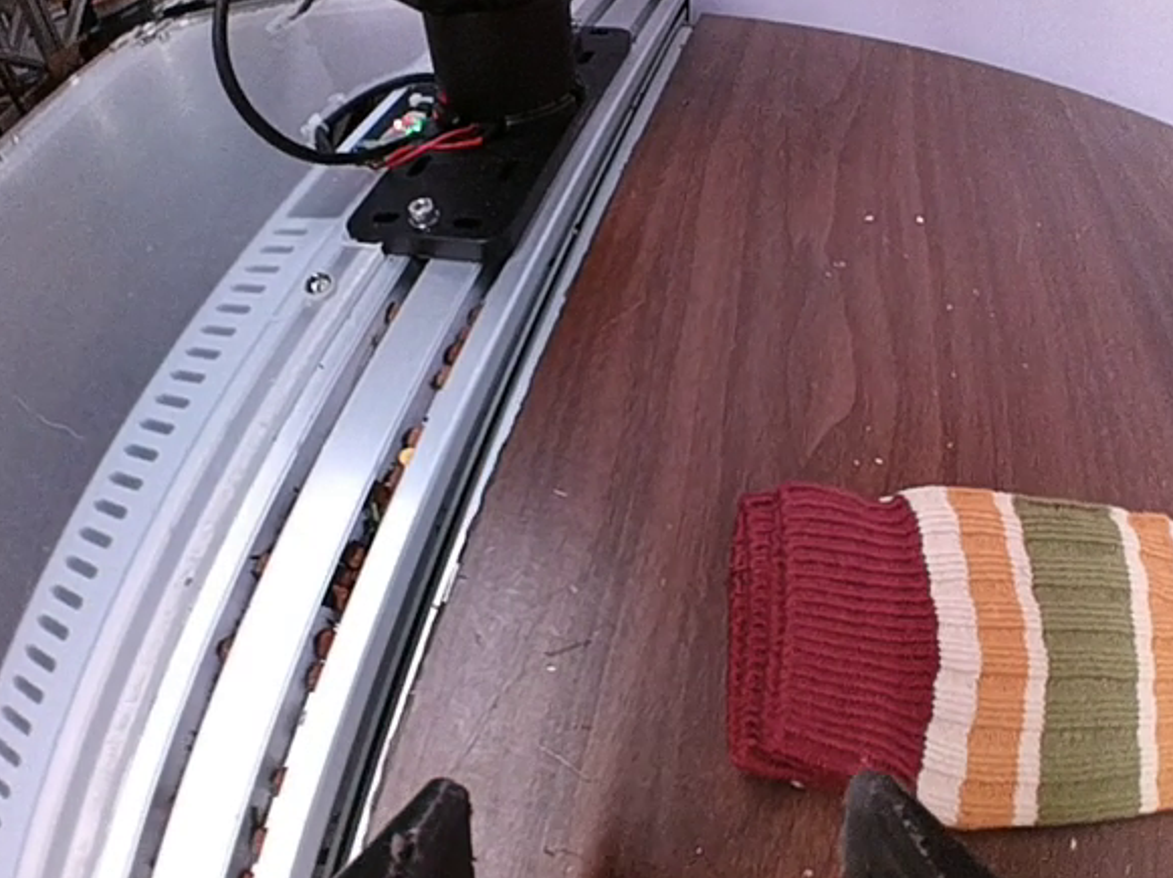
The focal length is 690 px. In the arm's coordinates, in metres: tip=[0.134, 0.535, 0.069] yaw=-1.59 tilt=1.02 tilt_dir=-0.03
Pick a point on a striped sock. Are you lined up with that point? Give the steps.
Striped sock: at (1046, 663)
Spot straight below the gripper: (660, 834)
Gap right in the picture ≈ 0.097 m
Gap up in the picture ≈ 0.030 m
Picture right, in the arm's axes = (cos(yaw), sin(yaw)) = (cos(-1.59), sin(-1.59)) = (-0.019, -1.000)
Picture up, in the arm's axes = (-sin(yaw), cos(yaw)) = (1.000, -0.019)
Move = gap right * picture right + gap up * picture up = 0.097 * (-0.019, -1.000) + 0.030 * (1.000, -0.019) = (0.028, -0.098) m
Target = tip + move = (0.134, 0.535) + (0.028, -0.098) = (0.162, 0.437) m
Length of the move = sqrt(0.028^2 + (-0.098)^2) = 0.102 m
Lined up (within 0.02 m)? 0.102 >= 0.02, so no
